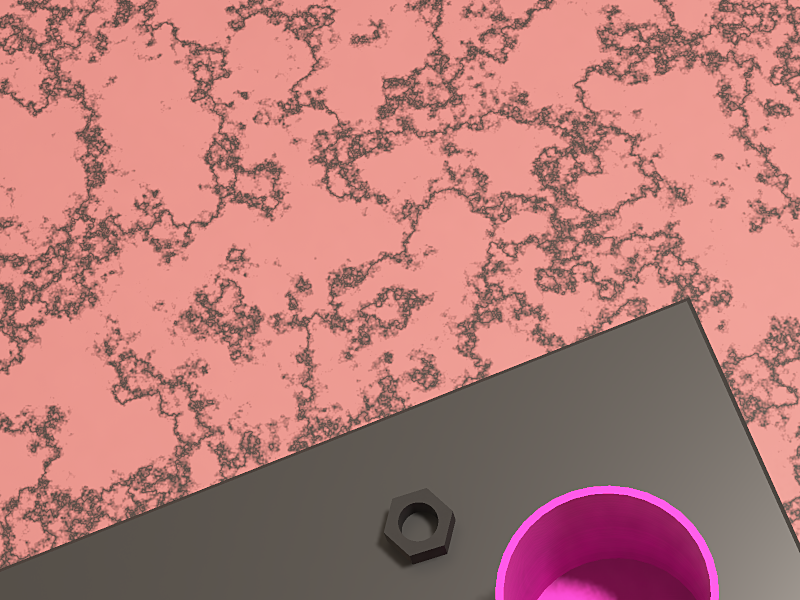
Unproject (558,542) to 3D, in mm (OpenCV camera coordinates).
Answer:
(62, 95, 1125)

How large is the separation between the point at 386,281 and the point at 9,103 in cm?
34.4

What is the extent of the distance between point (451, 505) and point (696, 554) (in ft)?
0.444

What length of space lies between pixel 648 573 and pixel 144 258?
1.106m

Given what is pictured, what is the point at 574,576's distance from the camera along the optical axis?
3.829 ft

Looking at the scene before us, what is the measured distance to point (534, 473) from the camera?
1.189m

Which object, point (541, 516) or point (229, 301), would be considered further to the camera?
point (229, 301)

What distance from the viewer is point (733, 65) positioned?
222.2cm

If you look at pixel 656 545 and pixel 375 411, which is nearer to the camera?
pixel 656 545

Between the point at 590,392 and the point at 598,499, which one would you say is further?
the point at 590,392

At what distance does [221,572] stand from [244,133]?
42.82 inches

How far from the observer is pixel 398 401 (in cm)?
215.5

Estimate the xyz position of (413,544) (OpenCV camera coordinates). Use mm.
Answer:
(6, 100, 1169)

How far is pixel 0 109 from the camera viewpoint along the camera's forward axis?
89.71 inches

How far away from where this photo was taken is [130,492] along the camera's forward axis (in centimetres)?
215.3

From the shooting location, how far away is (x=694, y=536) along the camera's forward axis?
1.073 m

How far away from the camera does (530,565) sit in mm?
1120
